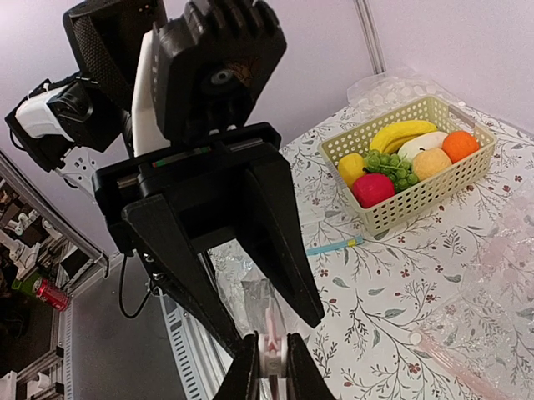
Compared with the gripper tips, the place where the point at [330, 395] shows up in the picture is lower.
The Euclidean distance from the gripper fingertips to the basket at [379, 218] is 37 cm.
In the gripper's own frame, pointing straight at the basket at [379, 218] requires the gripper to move down.
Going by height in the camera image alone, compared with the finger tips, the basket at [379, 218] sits higher.
